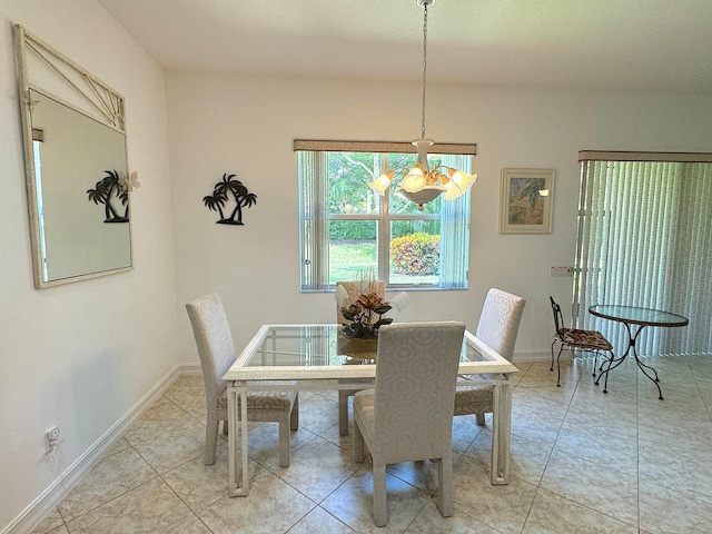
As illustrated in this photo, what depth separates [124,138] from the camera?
2502mm

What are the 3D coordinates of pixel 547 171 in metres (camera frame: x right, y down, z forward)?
(1.95, -0.97, 3.61)

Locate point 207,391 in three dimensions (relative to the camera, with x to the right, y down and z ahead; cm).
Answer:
(-83, 69, 198)

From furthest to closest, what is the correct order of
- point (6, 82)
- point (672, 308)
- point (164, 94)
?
point (672, 308) → point (164, 94) → point (6, 82)

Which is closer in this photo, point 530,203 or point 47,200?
point 47,200

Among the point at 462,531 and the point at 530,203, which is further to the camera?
the point at 530,203

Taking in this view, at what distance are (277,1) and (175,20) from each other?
30.8 inches

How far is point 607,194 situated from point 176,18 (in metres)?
4.12

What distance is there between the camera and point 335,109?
3365 millimetres

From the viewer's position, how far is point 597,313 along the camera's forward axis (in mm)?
3215

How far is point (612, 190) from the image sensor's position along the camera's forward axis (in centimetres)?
366

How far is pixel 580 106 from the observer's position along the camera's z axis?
141 inches

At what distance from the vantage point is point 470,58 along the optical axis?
292 centimetres

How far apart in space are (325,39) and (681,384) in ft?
14.0

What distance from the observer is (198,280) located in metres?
3.40

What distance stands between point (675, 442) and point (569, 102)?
306cm

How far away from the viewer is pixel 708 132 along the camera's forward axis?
3664 millimetres

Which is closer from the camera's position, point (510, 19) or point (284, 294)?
point (510, 19)

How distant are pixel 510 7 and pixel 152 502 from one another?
351cm

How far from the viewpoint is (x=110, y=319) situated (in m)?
2.34

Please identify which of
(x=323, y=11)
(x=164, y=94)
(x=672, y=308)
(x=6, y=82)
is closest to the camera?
(x=6, y=82)

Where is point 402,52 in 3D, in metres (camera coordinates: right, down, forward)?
(0.37, -1.70, 2.82)

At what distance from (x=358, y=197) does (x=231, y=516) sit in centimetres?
276
